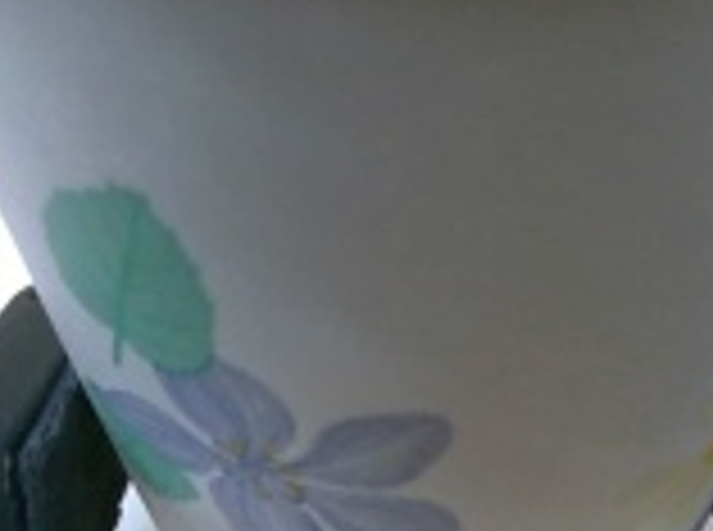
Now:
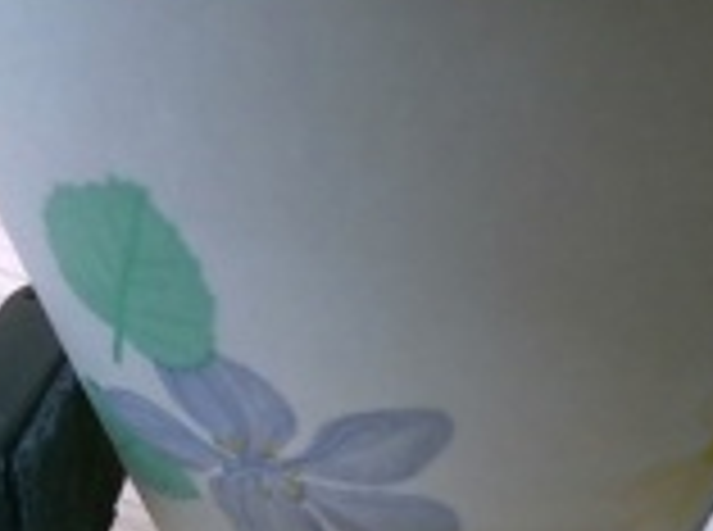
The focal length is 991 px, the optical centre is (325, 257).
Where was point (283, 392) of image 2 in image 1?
moved
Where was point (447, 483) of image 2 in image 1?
moved
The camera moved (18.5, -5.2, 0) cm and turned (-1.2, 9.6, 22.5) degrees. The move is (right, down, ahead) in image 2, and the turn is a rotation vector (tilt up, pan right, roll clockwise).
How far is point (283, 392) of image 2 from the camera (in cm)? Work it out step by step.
Match in image 1: it moved, so can't triangulate
Depth ≈ 5.5 cm
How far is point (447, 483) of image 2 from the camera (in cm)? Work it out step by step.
Match in image 1: it moved, so can't triangulate
Depth ≈ 6.0 cm
